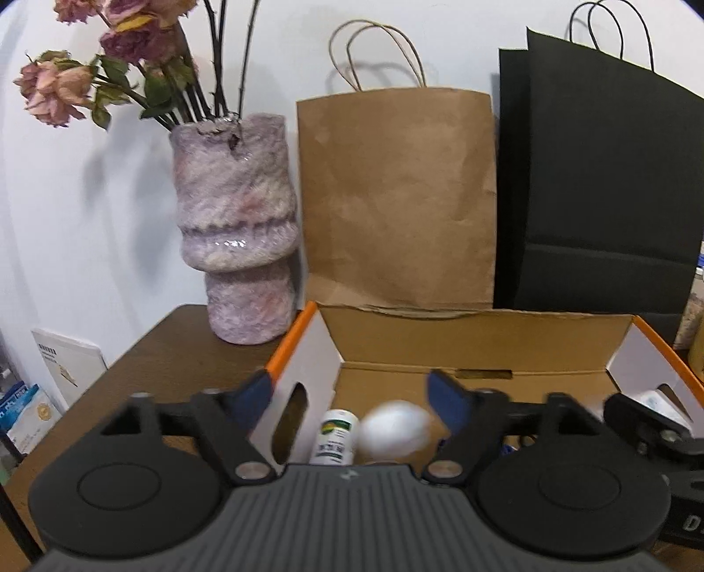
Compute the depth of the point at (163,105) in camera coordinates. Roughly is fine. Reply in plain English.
Depth: 25 cm.
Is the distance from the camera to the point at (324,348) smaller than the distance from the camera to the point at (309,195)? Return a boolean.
true
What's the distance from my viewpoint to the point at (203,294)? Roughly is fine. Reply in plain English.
About 48 cm from the camera.
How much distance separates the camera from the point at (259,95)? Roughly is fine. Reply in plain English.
The depth is 34 cm.
